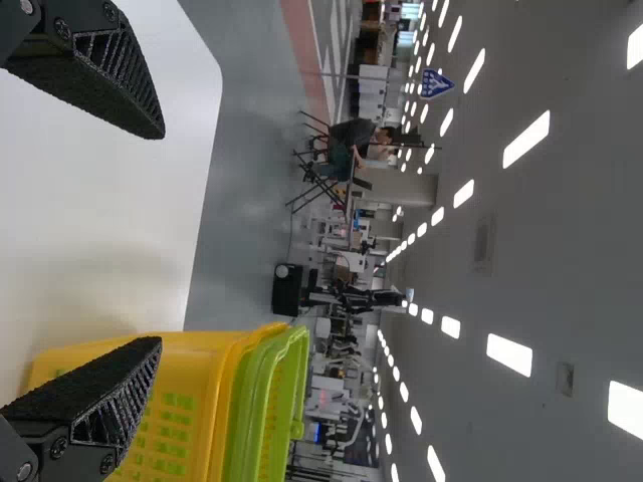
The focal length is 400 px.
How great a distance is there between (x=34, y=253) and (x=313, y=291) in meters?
4.809

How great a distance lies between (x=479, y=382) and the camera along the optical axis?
503.4 cm

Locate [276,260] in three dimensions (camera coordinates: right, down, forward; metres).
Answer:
(-0.510, 0.272, 4.598)

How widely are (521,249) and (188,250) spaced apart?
4.381 m

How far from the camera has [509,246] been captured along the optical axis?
4628 mm

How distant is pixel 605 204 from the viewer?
2940 mm

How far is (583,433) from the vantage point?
2.861 m

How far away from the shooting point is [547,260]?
371.5 cm

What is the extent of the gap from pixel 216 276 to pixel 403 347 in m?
7.862

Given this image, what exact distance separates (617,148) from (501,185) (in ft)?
7.353

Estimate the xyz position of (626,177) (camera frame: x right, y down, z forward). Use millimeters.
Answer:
(2140, -421, 2734)

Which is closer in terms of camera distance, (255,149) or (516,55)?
(255,149)

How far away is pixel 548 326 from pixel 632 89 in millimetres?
2022

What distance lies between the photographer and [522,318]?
159.96 inches

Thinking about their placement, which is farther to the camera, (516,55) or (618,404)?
(516,55)

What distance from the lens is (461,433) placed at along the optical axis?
212.98 inches

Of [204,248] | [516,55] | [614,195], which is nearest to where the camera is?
[204,248]

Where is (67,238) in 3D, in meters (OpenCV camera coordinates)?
(-0.245, 0.001, 0.379)

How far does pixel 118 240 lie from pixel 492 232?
5396 mm

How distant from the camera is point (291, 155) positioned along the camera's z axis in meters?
4.735

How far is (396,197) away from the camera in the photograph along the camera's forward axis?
27.462 ft

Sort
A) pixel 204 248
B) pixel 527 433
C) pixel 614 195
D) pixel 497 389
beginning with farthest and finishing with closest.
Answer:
pixel 497 389, pixel 527 433, pixel 614 195, pixel 204 248

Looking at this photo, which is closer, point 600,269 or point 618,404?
point 618,404
